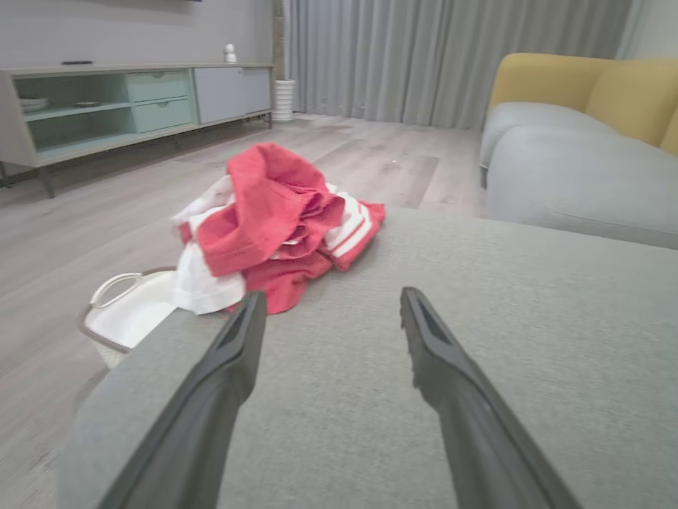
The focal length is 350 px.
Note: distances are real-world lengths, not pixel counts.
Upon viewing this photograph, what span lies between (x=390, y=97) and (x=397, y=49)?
1.451ft

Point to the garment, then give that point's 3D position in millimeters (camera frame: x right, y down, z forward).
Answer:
(278, 219), at (-57, -33, 326)

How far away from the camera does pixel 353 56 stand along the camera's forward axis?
3.65 meters

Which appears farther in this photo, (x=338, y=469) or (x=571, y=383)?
(x=571, y=383)

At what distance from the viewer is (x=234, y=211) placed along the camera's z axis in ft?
1.02

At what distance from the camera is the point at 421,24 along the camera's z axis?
333.1cm

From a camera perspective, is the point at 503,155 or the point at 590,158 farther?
the point at 503,155

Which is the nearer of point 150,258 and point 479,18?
point 150,258

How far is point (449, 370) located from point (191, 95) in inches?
96.66

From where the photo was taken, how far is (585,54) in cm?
304.0

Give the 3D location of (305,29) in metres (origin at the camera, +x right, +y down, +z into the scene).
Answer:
(-0.354, -2.376, 3.680)

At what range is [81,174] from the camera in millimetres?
1786

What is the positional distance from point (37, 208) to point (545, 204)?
182.2cm

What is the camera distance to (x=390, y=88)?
3672mm

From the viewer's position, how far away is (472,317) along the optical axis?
29.0 cm

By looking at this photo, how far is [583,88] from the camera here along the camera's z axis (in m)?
2.38

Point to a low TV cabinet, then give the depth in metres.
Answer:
(104,106), 1.656 metres

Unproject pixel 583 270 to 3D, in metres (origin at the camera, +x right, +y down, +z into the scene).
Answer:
(0.255, 0.017, 0.359)

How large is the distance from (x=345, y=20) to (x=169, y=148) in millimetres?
2368
